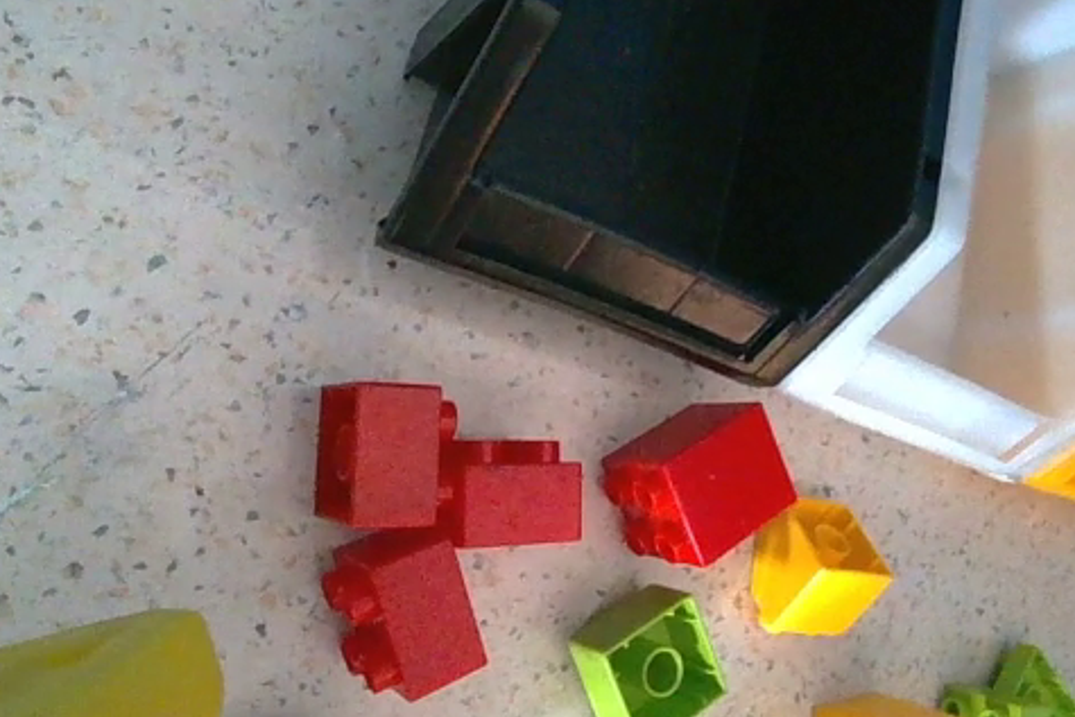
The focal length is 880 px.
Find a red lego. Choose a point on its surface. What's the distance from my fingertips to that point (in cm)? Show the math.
Where the fingertips would meet: pixel (647, 659), depth ≈ 9.3 cm
Red lego: pixel (693, 485), depth ≈ 23.4 cm
Forward = object depth − fingertip depth = 23.4 − 9.3 = 14.1 cm
Right of the fingertips ≈ 1.4 cm
Down from the fingertips ≈ 0.5 cm
Total distance = √(forward² + right² + down²) = √(14.1² + 1.4² + 0.5²) = 14.2 cm
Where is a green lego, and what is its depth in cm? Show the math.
Location: (643, 654)
Opposite edges: (589, 694), (711, 645)
Span in pixels = √((711 − 589)² + (694 − 645)²) = 131 px
Actual span ≈ 3.6 cm
Depth = focal length × actual span ÷ span in pixels = 880 × 3.6 ÷ 131 = 24.2 cm
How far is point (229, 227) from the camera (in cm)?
20.6
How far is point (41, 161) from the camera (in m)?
0.186
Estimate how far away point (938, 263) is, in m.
0.231
